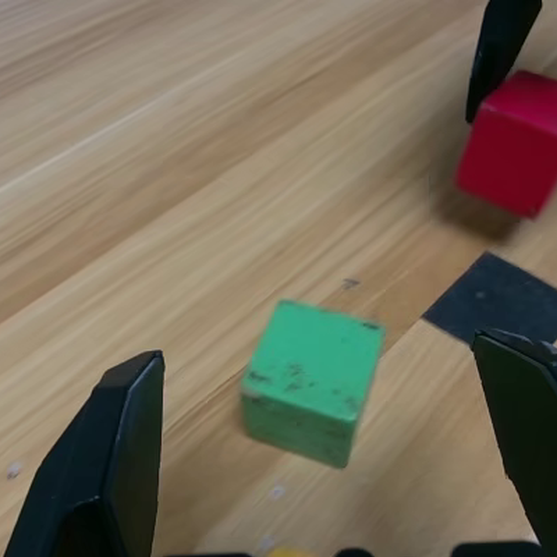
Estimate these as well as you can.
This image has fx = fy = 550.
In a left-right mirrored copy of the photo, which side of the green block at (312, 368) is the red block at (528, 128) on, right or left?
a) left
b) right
a)
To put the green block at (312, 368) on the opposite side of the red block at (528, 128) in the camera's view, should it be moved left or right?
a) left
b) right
b)
